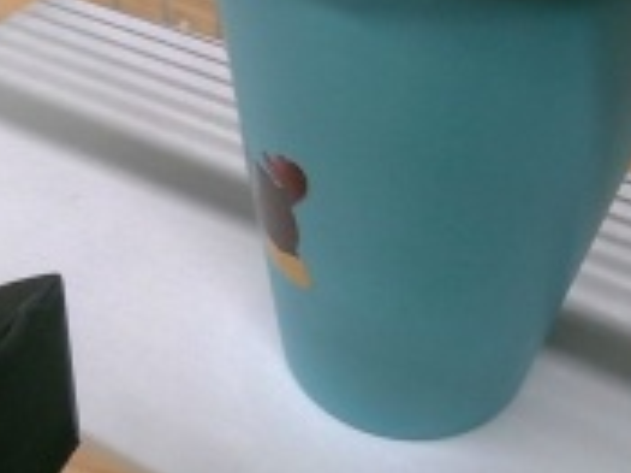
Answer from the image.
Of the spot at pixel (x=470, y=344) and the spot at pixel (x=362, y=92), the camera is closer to the spot at pixel (x=362, y=92).
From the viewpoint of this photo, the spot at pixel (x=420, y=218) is one hundred twenty-two millimetres away.
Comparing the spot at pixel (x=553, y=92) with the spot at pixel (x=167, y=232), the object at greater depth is the spot at pixel (x=167, y=232).
